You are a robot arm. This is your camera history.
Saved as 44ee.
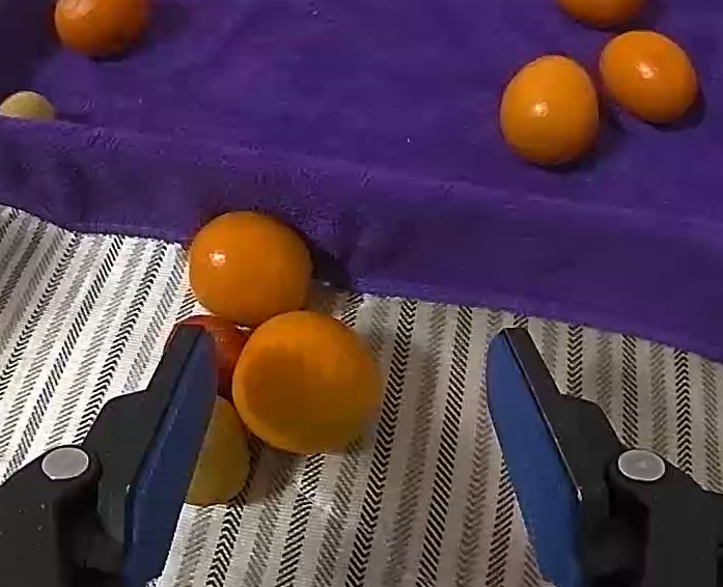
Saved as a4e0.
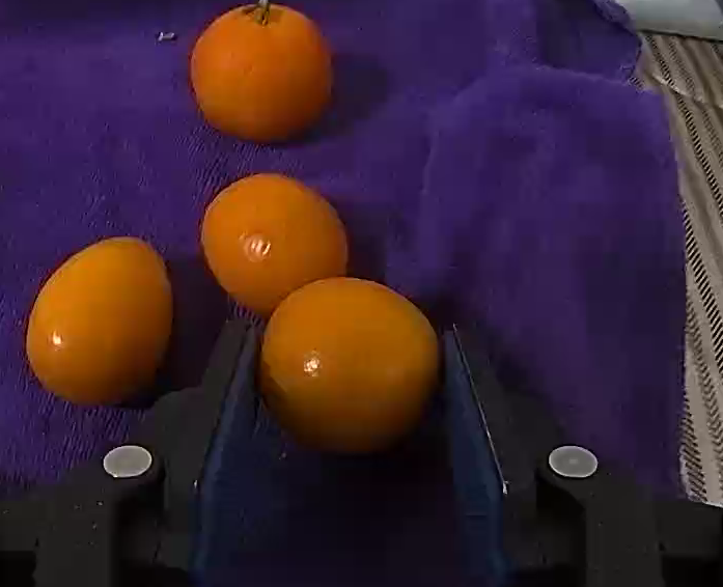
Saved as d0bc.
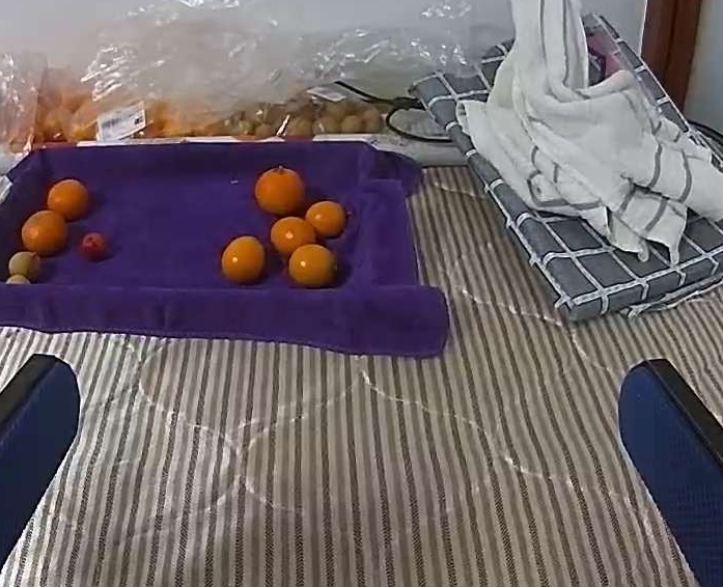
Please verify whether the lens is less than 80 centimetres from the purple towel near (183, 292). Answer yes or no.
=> Yes
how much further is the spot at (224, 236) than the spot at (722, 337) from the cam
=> About 9.1 centimetres
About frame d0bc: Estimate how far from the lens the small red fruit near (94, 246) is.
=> About 49.2 centimetres
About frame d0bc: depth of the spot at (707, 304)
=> About 45.5 centimetres
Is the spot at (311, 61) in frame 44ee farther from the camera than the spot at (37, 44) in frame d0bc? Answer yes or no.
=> No
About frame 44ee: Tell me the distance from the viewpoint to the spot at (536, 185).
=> About 19.3 centimetres
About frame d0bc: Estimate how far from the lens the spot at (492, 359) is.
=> About 42.6 centimetres
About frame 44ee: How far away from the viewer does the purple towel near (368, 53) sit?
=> About 23.3 centimetres
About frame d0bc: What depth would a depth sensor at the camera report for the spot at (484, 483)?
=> About 35.6 centimetres
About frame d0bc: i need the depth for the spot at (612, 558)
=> About 31.2 centimetres
